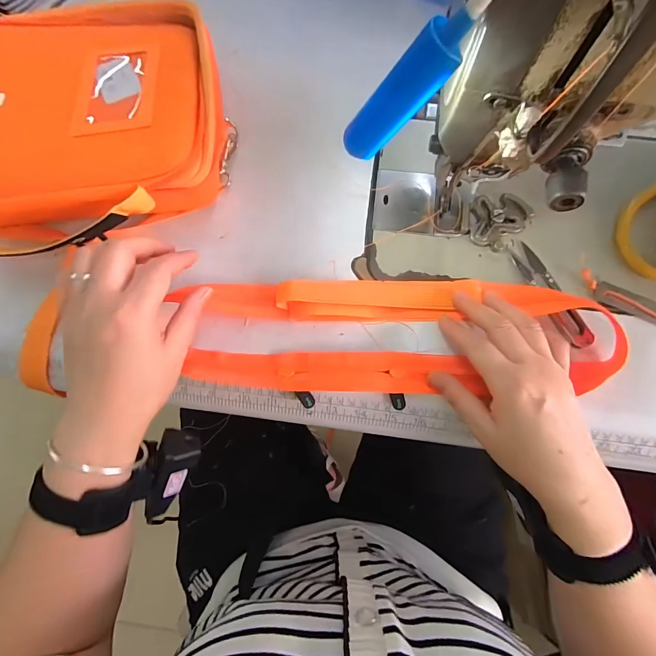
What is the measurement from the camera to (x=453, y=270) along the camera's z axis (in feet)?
1.034

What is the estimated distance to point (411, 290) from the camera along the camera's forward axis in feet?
1.008

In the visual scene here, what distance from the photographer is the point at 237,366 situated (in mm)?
298

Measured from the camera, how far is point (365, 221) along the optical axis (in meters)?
0.327

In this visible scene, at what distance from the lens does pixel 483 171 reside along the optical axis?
254mm

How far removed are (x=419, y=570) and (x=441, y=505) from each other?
3.35 inches

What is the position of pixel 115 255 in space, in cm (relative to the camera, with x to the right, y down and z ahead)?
(-13.6, -4.6, 22.6)

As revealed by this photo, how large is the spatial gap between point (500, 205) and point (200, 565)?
519mm

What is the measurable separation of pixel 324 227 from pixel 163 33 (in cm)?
22.1

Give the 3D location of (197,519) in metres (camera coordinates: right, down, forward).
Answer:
(-0.168, 0.247, 0.457)

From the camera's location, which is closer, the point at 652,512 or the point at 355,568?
the point at 355,568

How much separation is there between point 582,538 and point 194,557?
1.376ft

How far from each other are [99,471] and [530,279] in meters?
0.366

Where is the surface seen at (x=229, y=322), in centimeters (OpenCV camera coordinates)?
(-8.5, -0.4, 30.6)

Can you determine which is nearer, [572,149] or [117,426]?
[572,149]

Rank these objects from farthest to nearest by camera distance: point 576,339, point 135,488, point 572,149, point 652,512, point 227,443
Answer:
point 652,512
point 227,443
point 576,339
point 135,488
point 572,149

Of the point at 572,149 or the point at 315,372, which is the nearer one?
the point at 572,149

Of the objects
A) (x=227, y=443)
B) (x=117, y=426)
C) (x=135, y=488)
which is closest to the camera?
(x=117, y=426)

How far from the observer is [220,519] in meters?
0.447

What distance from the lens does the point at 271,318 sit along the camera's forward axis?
1.013 feet

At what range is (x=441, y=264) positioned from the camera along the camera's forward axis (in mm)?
317

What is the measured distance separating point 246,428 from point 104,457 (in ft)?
0.913

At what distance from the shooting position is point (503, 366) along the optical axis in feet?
0.806
